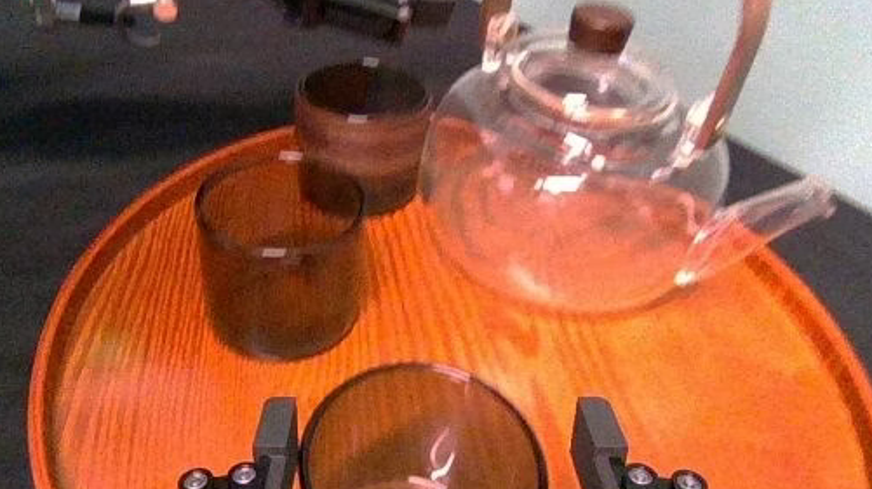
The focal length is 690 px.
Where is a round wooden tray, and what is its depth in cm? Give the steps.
Pixel: (735, 383)
Endpoints: (33, 374), (864, 374)
Apparent size = 864 - 33 = 831 px
Actual size ~ 32.3 cm
Depth = focal length * actual size / apparent size = 690 * 32.3 / 831 = 26.8 cm
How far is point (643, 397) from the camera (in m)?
0.278
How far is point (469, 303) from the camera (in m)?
0.315
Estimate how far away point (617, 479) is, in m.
0.158
